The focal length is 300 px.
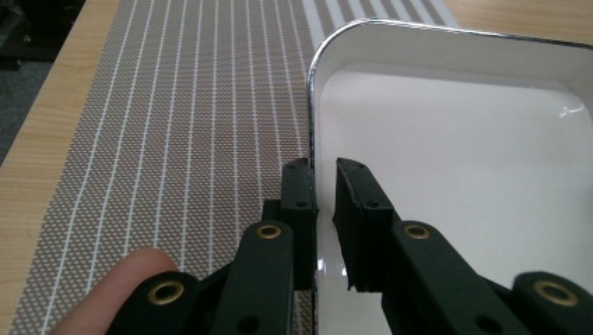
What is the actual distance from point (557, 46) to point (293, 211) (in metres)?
0.176

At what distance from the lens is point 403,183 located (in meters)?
0.148

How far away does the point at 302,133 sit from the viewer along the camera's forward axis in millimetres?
189

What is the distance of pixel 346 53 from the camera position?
163mm

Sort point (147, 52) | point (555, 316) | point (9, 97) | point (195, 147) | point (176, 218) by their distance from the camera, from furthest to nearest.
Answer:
point (9, 97) → point (147, 52) → point (195, 147) → point (176, 218) → point (555, 316)

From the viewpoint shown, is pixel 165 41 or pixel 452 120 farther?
pixel 165 41

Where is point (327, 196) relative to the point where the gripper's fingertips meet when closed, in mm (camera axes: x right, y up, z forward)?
(4, -5, 17)

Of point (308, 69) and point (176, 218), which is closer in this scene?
point (176, 218)

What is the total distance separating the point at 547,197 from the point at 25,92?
1323 millimetres

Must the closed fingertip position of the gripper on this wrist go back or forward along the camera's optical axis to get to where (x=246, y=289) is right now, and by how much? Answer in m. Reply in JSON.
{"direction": "back", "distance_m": 0.059}

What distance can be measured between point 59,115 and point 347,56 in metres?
0.166

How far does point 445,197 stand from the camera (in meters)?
0.148

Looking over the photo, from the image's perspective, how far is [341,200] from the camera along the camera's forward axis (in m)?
0.095

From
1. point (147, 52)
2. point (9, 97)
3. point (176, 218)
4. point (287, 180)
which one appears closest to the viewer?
point (287, 180)

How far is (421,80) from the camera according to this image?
172mm

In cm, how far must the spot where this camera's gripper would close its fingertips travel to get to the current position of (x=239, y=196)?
6.2

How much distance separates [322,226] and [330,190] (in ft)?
0.060

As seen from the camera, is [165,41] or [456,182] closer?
[456,182]

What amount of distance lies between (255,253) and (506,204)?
14.6 centimetres

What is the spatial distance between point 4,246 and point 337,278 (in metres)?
0.145

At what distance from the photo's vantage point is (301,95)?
206 mm

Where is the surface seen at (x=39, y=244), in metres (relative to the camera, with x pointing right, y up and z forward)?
(-0.115, -0.035, 0.134)

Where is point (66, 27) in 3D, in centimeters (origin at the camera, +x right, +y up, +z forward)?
(-85.0, 52.0, 111.1)

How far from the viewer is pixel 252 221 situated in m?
0.154

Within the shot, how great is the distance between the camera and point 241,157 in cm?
17.3

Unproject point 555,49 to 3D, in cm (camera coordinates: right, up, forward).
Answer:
(13.8, 6.3, 16.0)

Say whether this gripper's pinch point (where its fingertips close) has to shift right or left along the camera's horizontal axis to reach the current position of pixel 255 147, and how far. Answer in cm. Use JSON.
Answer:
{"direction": "left", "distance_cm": 3.4}
